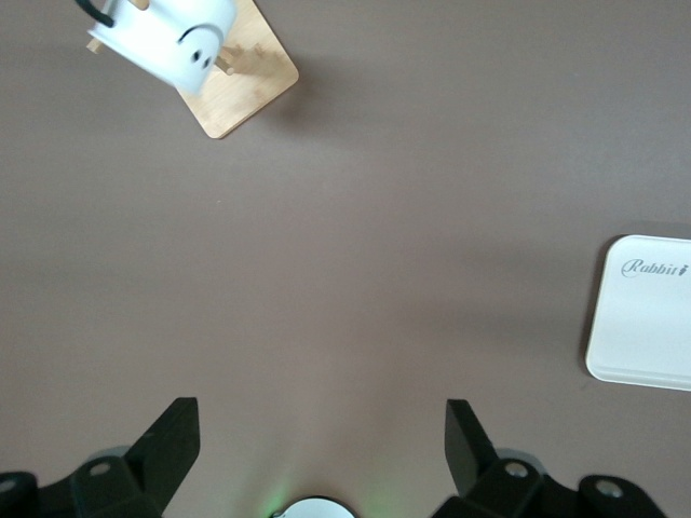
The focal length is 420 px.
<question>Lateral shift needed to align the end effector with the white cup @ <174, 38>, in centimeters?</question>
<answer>12.8 centimeters to the left</answer>
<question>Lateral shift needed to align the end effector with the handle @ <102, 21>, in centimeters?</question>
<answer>17.4 centimeters to the left</answer>
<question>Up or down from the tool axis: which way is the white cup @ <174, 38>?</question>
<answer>Up</answer>
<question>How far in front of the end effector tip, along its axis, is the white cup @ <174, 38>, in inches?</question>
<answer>Around 7.2 inches</answer>
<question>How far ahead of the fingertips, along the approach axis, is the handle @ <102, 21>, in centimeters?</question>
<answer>Around 16.5 centimeters</answer>
